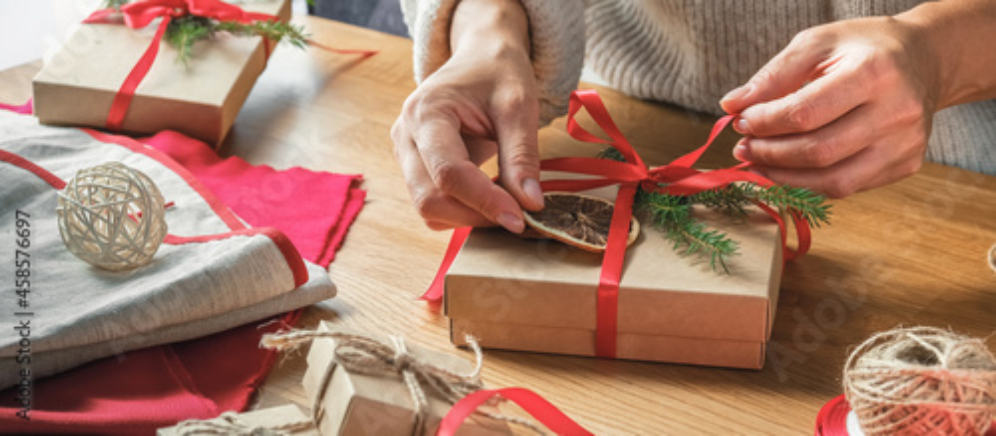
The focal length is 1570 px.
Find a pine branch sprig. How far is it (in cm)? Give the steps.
Position in the image: (728, 204)
Edges: (636, 206), (829, 212)
Apparent size = sqrt((829 - 636)^2 + (212 - 206)^2) = 193 px
Actual size ≈ 11.6 cm
Distance from the camera = focal length * actual size / apparent size = 1570 * 11.6 / 193 = 94.4 cm
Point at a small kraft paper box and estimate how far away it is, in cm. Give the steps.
Position in the image: (648, 295)
Edges: (445, 291), (775, 295)
Apparent size = sqrt((775 - 445)^2 + (295 - 291)^2) = 330 px
Actual size ≈ 18.9 cm
Distance from the camera = focal length * actual size / apparent size = 1570 * 18.9 / 330 = 89.9 cm
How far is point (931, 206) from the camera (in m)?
1.070
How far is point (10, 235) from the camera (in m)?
0.953
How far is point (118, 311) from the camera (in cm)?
88.0
